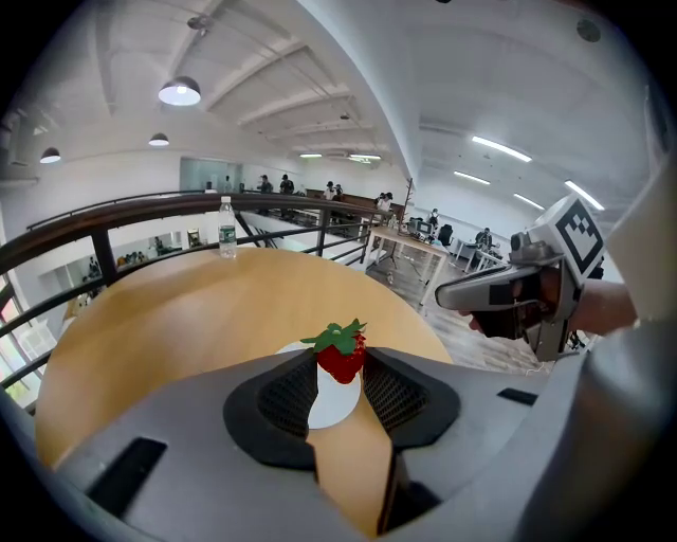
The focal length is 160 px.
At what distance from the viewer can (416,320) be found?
0.439 meters

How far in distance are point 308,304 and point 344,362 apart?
1.104 ft

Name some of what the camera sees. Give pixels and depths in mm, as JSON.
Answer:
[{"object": "plate", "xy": [335, 397], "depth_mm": 215}, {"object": "strawberry", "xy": [343, 355], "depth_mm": 96}]

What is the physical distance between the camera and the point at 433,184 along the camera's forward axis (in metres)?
5.333

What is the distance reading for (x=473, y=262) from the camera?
4.475 m

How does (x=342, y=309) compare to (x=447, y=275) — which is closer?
(x=342, y=309)

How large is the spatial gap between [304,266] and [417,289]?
7.644ft

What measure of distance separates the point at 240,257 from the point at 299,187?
6.895 m

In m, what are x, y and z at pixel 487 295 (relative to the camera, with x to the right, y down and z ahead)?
(0.131, 0.023, 0.111)

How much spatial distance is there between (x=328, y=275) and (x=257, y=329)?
33.4 cm

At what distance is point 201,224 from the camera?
4.139 m

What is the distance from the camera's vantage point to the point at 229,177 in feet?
15.904

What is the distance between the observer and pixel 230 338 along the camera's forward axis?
26.5cm

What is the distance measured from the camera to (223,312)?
31.8 cm

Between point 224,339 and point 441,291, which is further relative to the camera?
point 224,339

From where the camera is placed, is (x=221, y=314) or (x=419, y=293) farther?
(x=419, y=293)

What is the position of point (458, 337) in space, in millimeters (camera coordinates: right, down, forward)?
(1390, 785, 1529)

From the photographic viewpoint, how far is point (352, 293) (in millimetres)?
510
